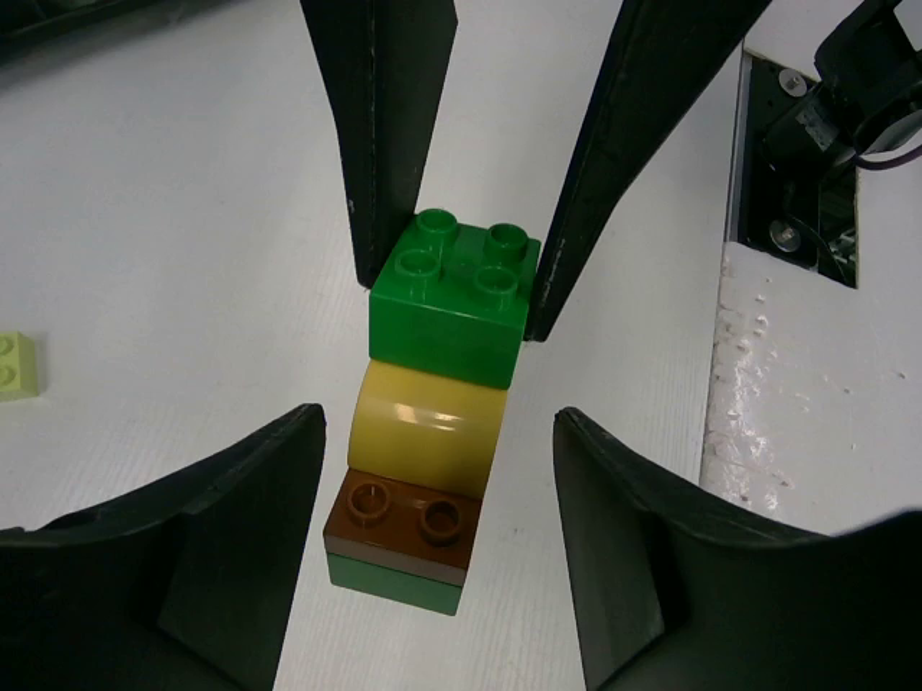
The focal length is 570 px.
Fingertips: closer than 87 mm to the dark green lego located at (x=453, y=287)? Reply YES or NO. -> YES
